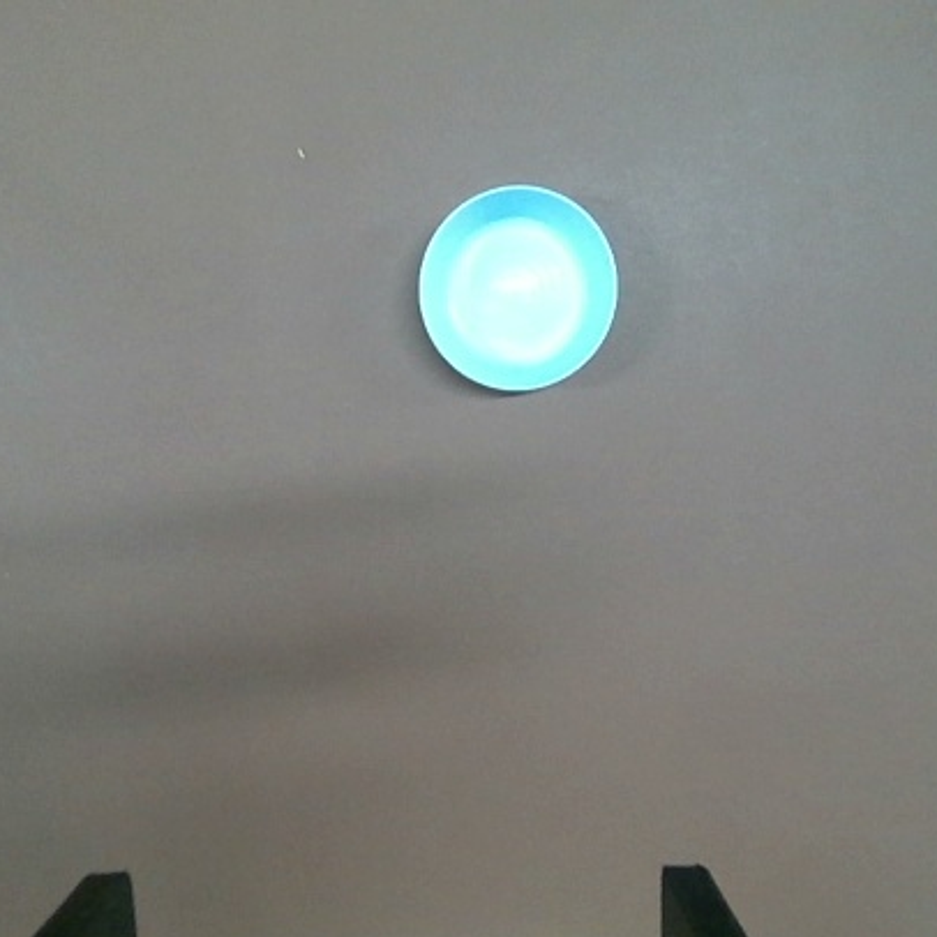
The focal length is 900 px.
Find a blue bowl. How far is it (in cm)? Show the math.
Position in the image: (515, 266)
Endpoints: (519, 185), (519, 391)
Size in pixels = 391 - 185 = 206 px
Physical size ≈ 12.5 cm
Distance = focal length × physical size / size in pixels = 900 × 12.5 / 206 = 54.6 cm
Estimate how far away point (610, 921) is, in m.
0.681
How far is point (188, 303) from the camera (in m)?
0.587
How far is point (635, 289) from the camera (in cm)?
57.6
